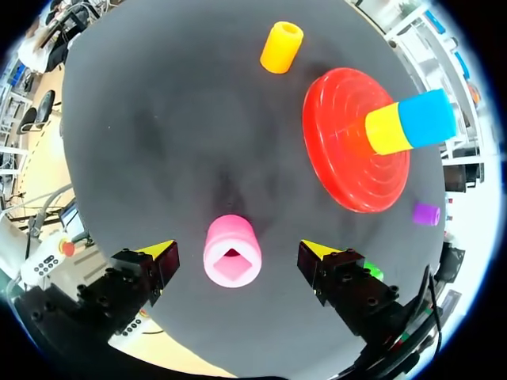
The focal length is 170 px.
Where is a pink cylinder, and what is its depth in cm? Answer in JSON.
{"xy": [231, 262], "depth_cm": 8.7}
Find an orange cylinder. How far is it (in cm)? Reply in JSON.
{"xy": [283, 47], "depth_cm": 10.5}
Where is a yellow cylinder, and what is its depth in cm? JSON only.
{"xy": [382, 129], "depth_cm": 10.7}
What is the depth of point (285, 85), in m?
0.143
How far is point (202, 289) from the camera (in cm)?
13.9
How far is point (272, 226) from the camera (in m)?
0.143
